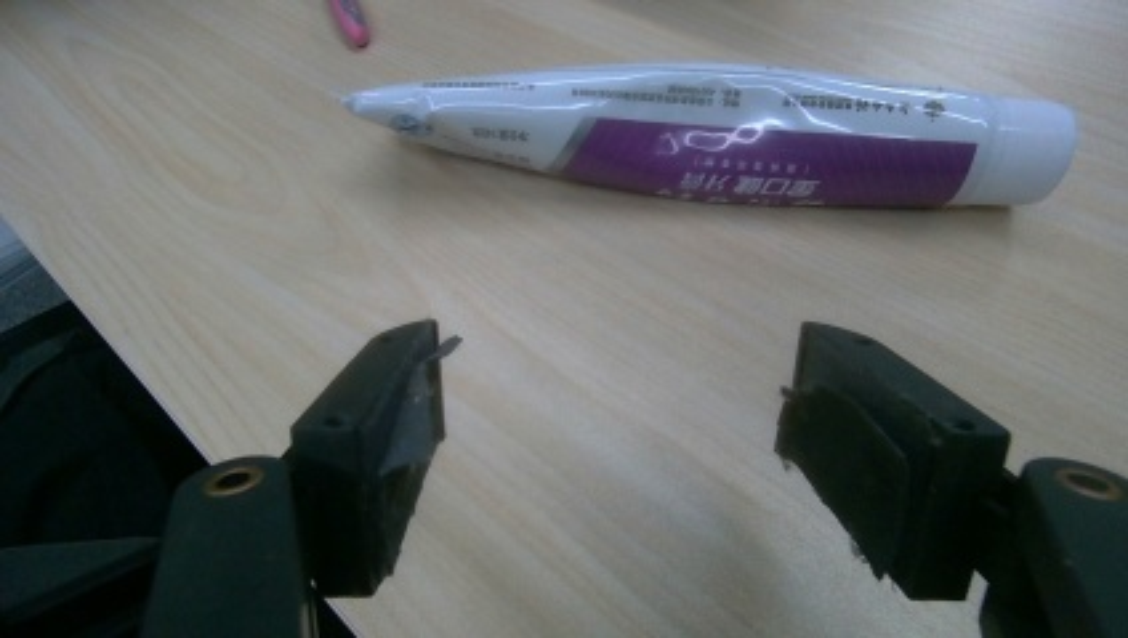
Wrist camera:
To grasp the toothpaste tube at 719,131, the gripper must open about thirty-seven millimetres.
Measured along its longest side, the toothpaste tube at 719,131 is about one hundred eighty-six millimetres.
